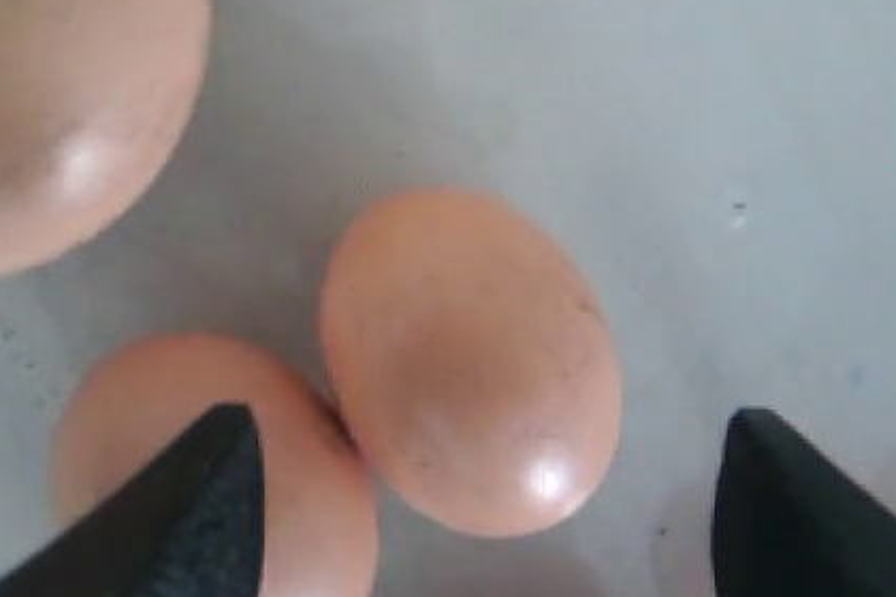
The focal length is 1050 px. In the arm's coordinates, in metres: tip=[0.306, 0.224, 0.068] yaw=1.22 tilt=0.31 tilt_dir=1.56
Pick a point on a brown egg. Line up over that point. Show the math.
Brown egg: at (472, 361)
Spot straight below the gripper: (456, 410)
Gap right in the picture ≈ 0.002 m
Gap up in the picture ≈ 0.006 m
Picture right, in the arm's axes = (cos(yaw), sin(yaw)) = (cos(1.22), sin(1.22)) = (0.344, 0.939)
Picture up, in the arm's axes = (-sin(yaw), cos(yaw)) = (-0.939, 0.344)
Move = gap right × picture right + gap up × picture up = 0.002 × (0.344, 0.939) + 0.006 × (-0.939, 0.344) = (-0.005, 0.004) m
Goal = tip + move = (0.306, 0.224) + (-0.005, 0.004) = (0.301, 0.228) m
Length of the move = √((-0.005)² + 0.004²) = 0.006 m
Lined up already (within 0.02 m)? 0.006 < 0.02, so yes
